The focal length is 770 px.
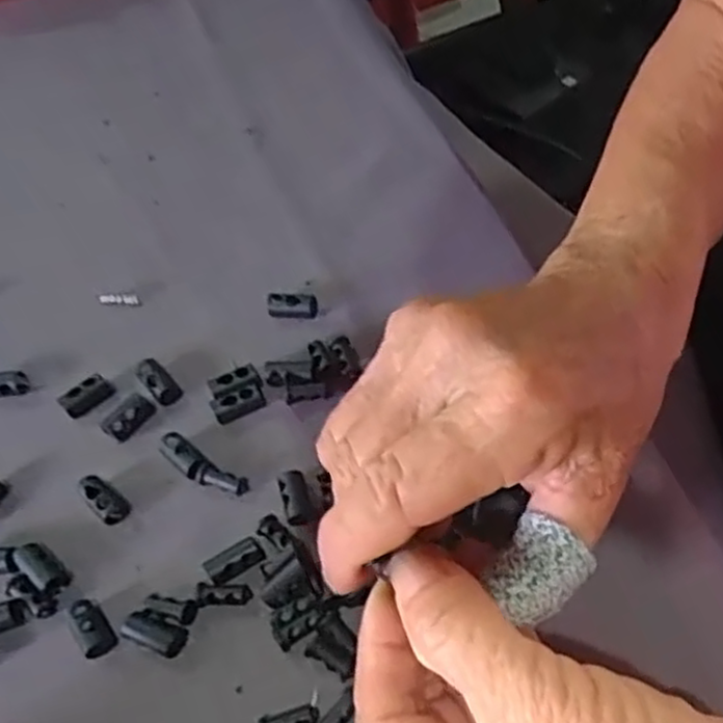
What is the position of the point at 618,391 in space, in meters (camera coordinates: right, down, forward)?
(0.069, 0.008, 0.195)

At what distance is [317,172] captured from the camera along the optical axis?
14.65 inches

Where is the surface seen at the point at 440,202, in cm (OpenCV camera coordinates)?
(3.8, -6.8, 35.0)

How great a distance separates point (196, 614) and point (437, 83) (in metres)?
0.439

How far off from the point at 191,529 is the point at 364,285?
0.396 ft

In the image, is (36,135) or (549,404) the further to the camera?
(36,135)

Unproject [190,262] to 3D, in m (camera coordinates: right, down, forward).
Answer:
(-0.066, -0.037, 0.348)

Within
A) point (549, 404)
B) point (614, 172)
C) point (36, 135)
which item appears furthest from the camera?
point (36, 135)

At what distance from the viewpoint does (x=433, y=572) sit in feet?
0.612

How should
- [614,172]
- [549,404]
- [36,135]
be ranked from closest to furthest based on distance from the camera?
[549,404] → [614,172] → [36,135]

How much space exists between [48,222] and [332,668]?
238 mm

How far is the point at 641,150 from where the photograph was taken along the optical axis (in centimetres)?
28.0

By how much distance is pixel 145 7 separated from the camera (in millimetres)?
463

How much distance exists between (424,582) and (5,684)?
153mm

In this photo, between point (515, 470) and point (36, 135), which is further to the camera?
point (36, 135)

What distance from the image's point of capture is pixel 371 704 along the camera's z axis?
18.6cm

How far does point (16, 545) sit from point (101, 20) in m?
0.292

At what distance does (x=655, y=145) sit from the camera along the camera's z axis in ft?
0.906

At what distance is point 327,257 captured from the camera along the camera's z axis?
13.46 inches

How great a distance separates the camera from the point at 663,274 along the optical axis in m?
0.227

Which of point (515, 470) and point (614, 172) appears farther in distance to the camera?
point (614, 172)

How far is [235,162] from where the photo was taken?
1.260ft

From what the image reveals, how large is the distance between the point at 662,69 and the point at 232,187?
0.190 meters
